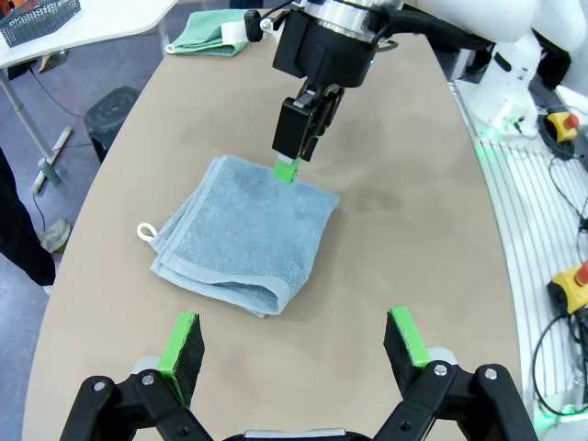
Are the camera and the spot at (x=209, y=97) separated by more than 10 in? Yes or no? Yes
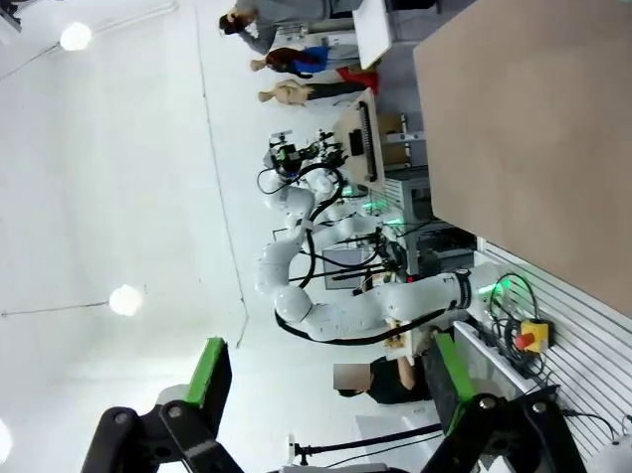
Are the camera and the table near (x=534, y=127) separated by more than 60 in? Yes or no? No
